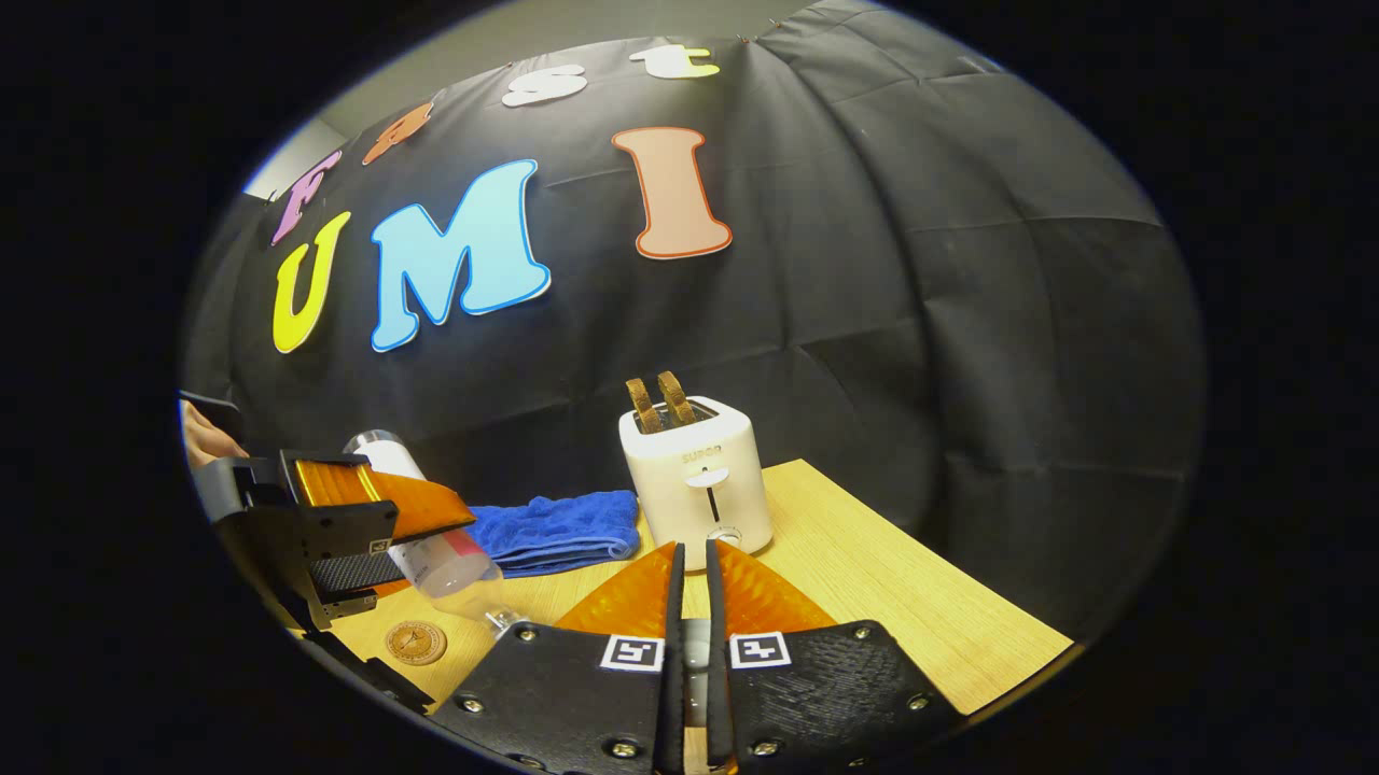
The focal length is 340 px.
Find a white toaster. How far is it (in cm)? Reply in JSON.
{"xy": [692, 461], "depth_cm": 29.0}
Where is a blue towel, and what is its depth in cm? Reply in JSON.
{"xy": [547, 536], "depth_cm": 38.2}
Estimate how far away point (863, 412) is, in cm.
52.8
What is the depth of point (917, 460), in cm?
48.0
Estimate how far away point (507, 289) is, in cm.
43.7
